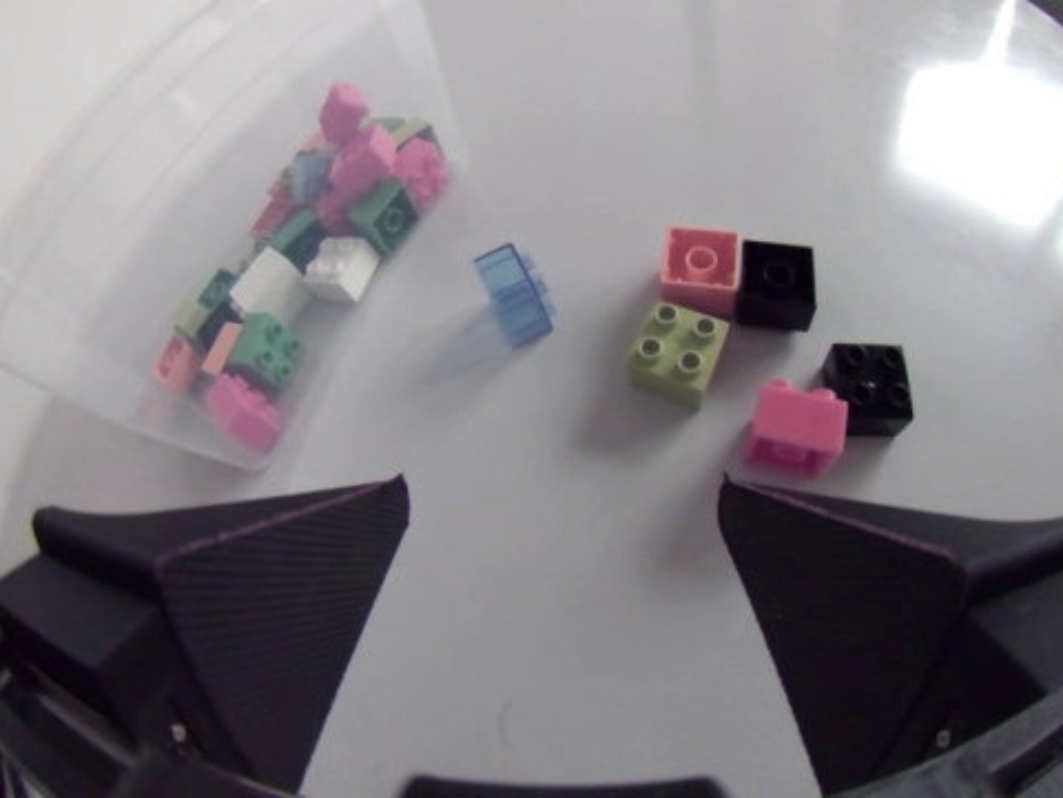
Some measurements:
Estimate the green brick seen at (674,355)'s real width, not how big it looks in the image. Use cm. 3.1
Next: overall length of the translucent blue brick seen at (506,267). Use cm. 4.3
If you measured from the camera, would the pink brick seen at (800,420) or the translucent blue brick seen at (506,267) be closer? pink brick
How far should the jaws open to grab the translucent blue brick seen at (506,267)? Use cm. 2.4
